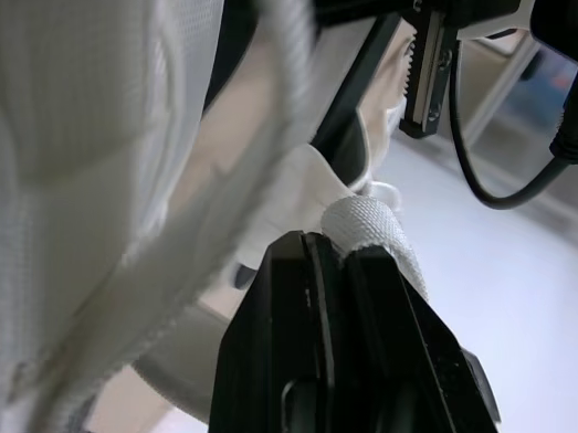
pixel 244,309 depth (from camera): 0.071 m.
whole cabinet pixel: Not found.
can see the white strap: True.
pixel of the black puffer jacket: No black puffer jacket in view.
